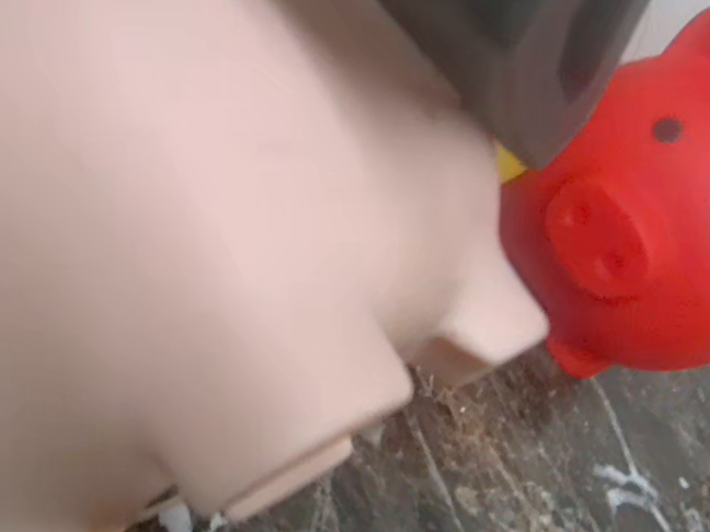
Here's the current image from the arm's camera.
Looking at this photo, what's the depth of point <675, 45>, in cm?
About 25.7 cm

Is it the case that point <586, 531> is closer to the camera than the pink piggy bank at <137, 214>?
No

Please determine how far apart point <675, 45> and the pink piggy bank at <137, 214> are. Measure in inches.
About 9.0 in

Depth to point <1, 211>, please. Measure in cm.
About 7.8 cm

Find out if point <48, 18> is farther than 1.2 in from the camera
Yes

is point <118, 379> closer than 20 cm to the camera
Yes

